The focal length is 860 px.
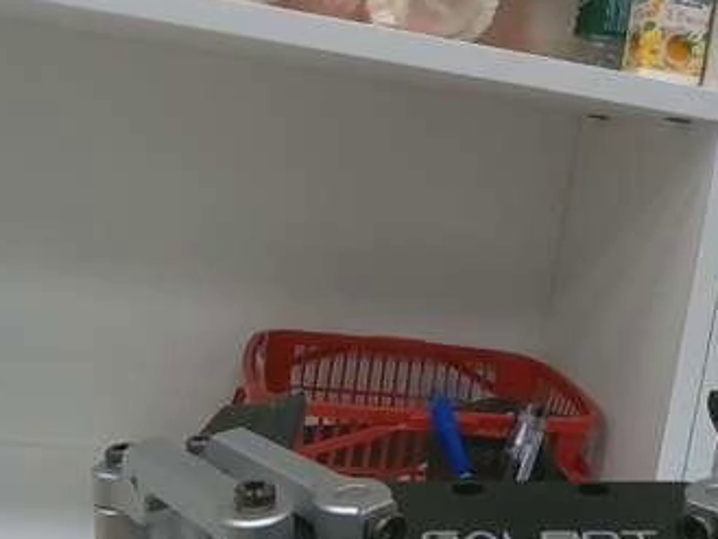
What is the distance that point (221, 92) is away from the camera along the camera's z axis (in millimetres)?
683

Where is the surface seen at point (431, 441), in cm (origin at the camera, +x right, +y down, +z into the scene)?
(4.7, 10.9, 54.9)

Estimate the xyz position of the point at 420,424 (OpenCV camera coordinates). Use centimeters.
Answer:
(4.0, 9.7, 54.7)

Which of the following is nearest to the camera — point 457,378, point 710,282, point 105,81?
point 710,282

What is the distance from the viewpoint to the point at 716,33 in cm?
50.1

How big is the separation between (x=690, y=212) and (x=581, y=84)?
0.115 m

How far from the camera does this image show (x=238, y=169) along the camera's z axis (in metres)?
0.696

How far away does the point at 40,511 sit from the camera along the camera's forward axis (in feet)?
2.019

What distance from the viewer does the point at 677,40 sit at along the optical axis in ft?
1.652

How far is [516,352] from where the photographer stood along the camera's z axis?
752 millimetres

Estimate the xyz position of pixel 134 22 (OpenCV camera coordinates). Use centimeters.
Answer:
(-12.2, -13.5, 47.6)

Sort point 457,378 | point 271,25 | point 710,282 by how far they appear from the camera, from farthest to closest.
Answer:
1. point 457,378
2. point 710,282
3. point 271,25

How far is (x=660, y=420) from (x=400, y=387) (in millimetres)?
257

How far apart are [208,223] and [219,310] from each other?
2.83 inches

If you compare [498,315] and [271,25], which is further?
[498,315]

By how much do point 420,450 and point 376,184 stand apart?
0.240m

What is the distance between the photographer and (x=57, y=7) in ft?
1.512

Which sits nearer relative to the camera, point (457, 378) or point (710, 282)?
point (710, 282)

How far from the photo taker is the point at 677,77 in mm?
508

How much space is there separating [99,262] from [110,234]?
24 mm

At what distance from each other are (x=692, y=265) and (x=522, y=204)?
23.9cm

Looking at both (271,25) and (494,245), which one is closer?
(271,25)

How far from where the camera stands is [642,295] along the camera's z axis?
1.862 ft
